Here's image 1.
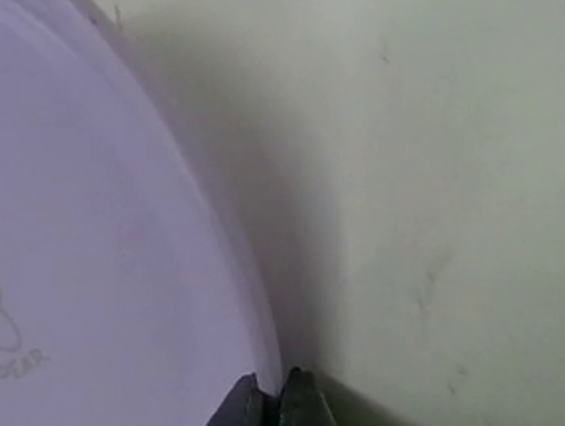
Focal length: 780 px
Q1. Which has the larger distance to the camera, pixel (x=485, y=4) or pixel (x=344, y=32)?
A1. Pixel (x=344, y=32).

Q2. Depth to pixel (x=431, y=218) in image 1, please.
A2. Roughly 0.128 m.

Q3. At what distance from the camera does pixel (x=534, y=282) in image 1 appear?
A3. Roughly 0.112 m.

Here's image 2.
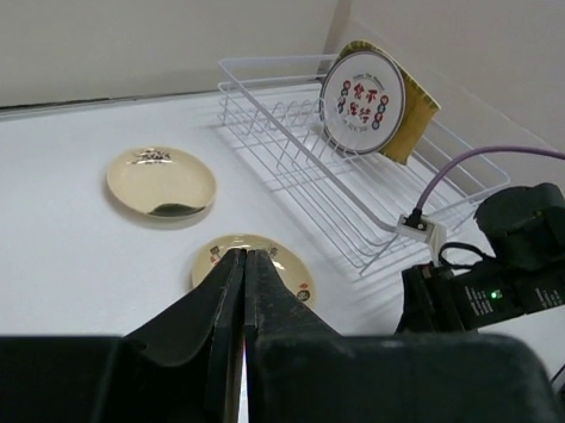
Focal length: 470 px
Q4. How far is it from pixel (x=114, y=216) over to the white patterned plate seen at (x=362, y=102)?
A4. Roughly 0.469 m.

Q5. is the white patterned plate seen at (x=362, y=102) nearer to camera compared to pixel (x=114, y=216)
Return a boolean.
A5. False

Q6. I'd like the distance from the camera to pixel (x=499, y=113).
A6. Roughly 0.843 m.

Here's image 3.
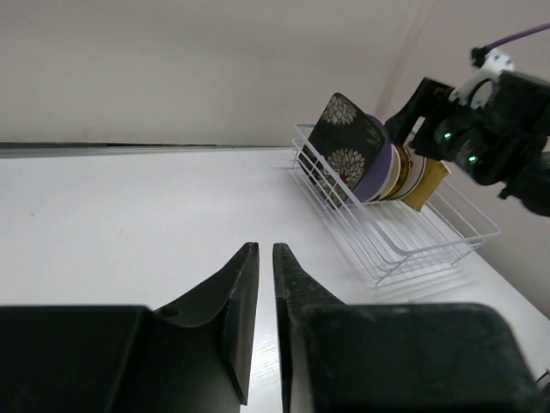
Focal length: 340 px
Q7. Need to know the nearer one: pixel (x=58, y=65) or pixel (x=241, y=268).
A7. Pixel (x=241, y=268).

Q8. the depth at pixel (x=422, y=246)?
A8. Roughly 0.767 m.

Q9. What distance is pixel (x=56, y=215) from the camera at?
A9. Roughly 0.532 m.

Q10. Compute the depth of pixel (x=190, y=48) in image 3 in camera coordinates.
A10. Roughly 0.669 m.

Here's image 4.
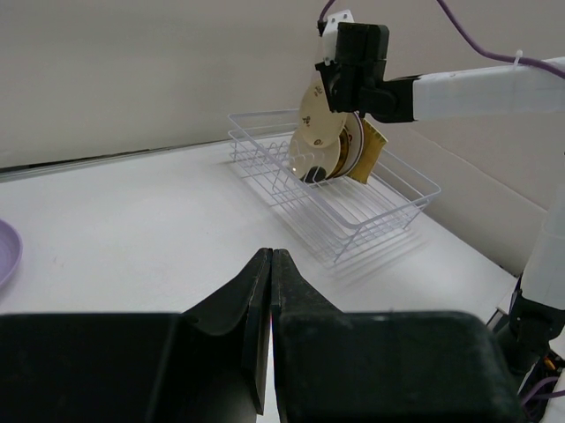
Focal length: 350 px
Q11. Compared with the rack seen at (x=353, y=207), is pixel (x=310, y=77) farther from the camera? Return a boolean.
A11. True

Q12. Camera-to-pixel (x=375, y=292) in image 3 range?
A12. Roughly 0.615 m.

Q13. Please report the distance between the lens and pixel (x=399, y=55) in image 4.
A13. Roughly 0.844 m.

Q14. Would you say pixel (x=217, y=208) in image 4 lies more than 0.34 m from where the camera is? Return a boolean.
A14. True

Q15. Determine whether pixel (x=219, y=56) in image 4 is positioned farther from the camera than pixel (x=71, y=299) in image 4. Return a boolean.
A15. True

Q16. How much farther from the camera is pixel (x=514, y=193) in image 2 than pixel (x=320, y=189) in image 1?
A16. 0.265 m.

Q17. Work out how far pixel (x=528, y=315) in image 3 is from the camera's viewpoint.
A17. Roughly 0.699 m.

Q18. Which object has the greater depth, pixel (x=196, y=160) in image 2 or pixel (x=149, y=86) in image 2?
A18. Pixel (x=149, y=86) in image 2.

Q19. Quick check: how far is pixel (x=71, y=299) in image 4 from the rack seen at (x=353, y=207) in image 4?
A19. Roughly 0.588 m.

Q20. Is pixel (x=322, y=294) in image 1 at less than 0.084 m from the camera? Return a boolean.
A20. False

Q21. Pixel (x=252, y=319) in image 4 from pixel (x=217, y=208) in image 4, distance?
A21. Roughly 0.625 m.

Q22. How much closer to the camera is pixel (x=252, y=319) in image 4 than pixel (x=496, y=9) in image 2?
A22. 0.720 m.

